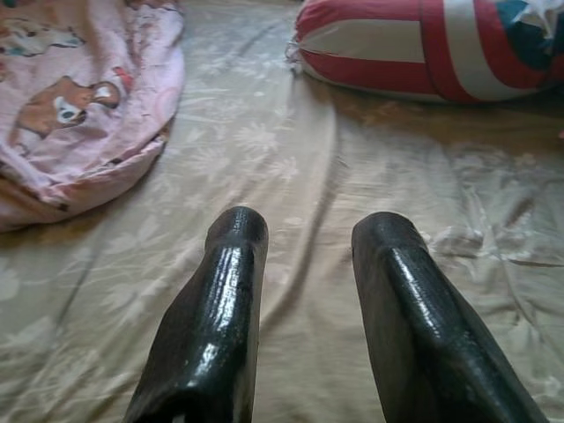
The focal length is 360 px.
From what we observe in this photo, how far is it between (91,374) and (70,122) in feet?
1.370

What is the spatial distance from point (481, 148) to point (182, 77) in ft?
2.055

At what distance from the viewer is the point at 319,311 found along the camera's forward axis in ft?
1.380

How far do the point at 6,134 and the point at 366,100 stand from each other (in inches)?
26.40

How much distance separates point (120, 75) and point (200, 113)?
0.575ft

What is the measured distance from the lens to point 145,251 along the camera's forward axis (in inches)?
18.09

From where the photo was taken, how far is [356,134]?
2.256 ft

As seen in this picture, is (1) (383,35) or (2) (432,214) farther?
(1) (383,35)

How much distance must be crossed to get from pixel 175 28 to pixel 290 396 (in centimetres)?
84.9

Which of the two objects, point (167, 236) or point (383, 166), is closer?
point (167, 236)

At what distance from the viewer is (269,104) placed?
734mm

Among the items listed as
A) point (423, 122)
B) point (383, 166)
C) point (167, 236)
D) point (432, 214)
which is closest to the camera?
point (167, 236)

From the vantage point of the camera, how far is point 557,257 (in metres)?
0.508

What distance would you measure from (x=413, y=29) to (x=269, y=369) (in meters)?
0.652

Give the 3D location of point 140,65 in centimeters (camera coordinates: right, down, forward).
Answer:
(-28.8, -29.5, 71.6)

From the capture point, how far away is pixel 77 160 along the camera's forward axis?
530 mm

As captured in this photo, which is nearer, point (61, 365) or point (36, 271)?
point (61, 365)

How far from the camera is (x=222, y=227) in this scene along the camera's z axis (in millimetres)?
87

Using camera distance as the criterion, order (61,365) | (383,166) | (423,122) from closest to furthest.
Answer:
(61,365) < (383,166) < (423,122)

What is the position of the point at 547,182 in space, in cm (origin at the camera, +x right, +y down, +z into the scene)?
(47.7, -5.1, 63.3)

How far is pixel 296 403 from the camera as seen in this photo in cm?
35.3

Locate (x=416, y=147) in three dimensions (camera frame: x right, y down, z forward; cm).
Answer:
(25.4, -12.1, 67.5)

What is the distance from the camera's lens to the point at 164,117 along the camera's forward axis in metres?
0.613
